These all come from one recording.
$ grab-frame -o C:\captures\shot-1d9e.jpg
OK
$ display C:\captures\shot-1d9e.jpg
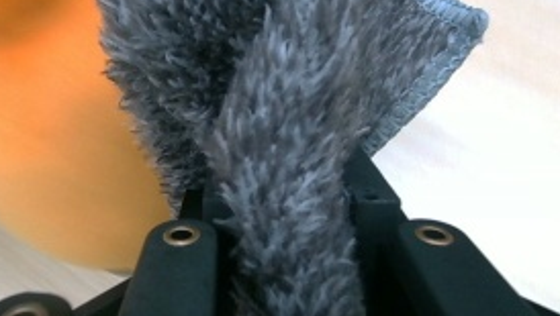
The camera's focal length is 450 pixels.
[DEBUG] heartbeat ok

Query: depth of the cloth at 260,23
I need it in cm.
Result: 8.0 centimeters
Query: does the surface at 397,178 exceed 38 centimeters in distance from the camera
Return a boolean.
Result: False
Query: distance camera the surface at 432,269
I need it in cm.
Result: 6.6 centimeters
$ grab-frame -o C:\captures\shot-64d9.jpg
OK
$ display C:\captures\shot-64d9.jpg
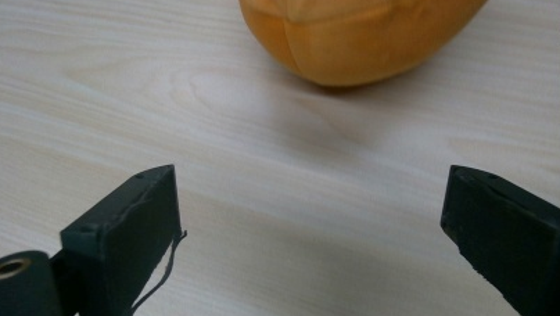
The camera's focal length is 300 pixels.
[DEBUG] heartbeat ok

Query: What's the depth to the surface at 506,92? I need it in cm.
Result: 16.7 centimeters
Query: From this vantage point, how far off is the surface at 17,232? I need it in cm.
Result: 16.6 centimeters
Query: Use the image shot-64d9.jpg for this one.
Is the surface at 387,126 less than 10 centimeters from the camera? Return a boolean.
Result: False
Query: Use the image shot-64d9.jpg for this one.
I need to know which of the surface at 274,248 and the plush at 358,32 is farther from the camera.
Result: The surface at 274,248
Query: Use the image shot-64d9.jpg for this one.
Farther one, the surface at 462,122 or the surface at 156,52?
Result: The surface at 156,52
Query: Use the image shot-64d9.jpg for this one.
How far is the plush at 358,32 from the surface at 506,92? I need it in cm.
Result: 10.7 centimeters
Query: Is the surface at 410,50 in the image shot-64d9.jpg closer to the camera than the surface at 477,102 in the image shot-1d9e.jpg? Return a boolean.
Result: True
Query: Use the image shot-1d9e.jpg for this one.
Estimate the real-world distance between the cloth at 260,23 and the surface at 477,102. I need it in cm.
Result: 20.8 centimeters
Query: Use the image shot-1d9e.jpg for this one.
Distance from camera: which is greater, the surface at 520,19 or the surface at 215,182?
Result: The surface at 520,19
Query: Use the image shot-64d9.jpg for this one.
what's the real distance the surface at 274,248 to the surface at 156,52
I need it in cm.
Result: 15.3 centimeters
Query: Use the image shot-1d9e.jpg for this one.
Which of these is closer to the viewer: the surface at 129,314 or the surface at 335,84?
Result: The surface at 129,314
